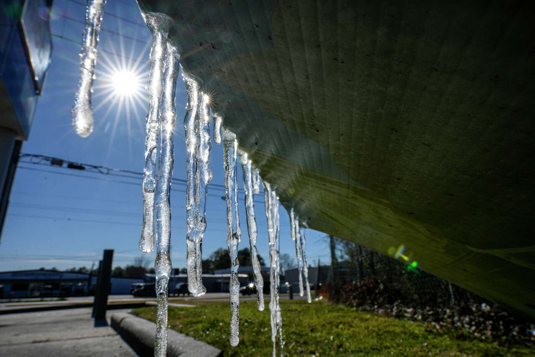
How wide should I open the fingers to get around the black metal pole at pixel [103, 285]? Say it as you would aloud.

fourteen centimetres

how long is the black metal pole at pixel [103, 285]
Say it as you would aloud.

ninety centimetres

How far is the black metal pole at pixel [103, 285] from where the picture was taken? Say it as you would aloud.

four hundred thirty-two centimetres

